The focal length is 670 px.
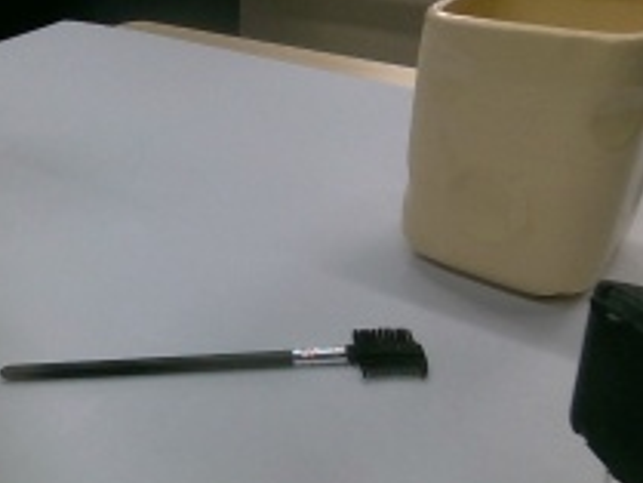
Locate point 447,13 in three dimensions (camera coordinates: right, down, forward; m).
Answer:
(0.045, -0.084, 0.261)

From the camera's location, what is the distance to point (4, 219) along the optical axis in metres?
0.34

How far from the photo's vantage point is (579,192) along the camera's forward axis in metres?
0.26

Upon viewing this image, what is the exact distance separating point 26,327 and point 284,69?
1.145 feet

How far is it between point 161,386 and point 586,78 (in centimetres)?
18.1

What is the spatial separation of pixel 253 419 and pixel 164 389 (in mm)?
37

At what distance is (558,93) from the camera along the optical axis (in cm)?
24.7

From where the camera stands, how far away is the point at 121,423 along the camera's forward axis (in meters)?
0.23

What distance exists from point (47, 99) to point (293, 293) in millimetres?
315

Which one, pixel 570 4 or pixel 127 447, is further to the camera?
pixel 570 4

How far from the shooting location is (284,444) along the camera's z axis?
22.4 centimetres

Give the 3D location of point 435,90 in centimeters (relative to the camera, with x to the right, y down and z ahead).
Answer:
(4.2, -5.8, 27.2)

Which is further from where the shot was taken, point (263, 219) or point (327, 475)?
point (263, 219)

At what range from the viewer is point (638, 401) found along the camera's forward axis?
8.3 cm

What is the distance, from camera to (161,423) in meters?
0.23

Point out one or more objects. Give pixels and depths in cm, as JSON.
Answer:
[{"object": "cup", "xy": [546, 127], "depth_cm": 25.3}, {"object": "spoolie", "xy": [219, 358], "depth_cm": 25.3}]

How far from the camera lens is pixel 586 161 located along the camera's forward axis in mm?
255

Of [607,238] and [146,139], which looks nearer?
[607,238]
